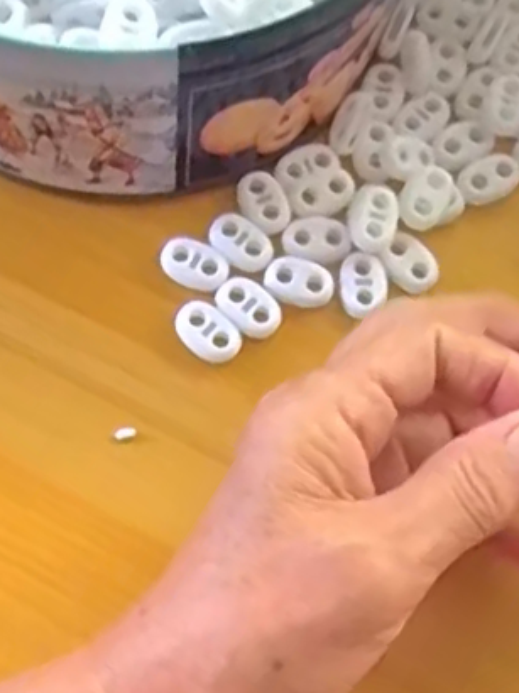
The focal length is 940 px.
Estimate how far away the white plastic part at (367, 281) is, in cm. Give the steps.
Endpoints: (359, 251), (359, 319)
True span ≈ 2.2 cm
Span in pixels = 319 - 251 = 68 px
Depth = focal length * true span / span in pixels = 940 * 2.2 / 68 = 30.4 cm
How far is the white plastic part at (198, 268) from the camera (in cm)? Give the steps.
Endpoints: (161, 248), (226, 280)
True span ≈ 2.4 cm
Span in pixels = sqrt((226 - 161)^2 + (280 - 248)^2) = 72 px
Depth = focal length * true span / span in pixels = 940 * 2.4 / 72 = 31.3 cm
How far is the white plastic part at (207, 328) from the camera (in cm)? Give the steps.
Endpoints: (180, 307), (234, 357)
True span ≈ 2.4 cm
Span in pixels = sqrt((234 - 180)^2 + (357 - 307)^2) = 74 px
Depth = focal length * true span / span in pixels = 940 * 2.4 / 74 = 30.5 cm
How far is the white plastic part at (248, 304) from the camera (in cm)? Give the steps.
Endpoints: (224, 282), (274, 332)
True span ≈ 2.3 cm
Span in pixels = sqrt((274 - 224)^2 + (332 - 282)^2) = 71 px
Depth = focal length * true span / span in pixels = 940 * 2.3 / 71 = 30.5 cm
